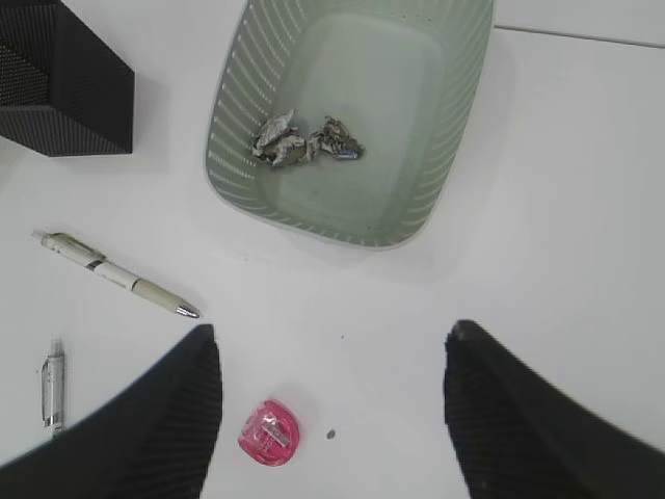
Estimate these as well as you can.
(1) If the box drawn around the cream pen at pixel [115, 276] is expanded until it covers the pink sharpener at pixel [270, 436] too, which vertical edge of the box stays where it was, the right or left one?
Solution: Left.
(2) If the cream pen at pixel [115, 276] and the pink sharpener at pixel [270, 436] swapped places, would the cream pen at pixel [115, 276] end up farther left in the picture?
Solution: No.
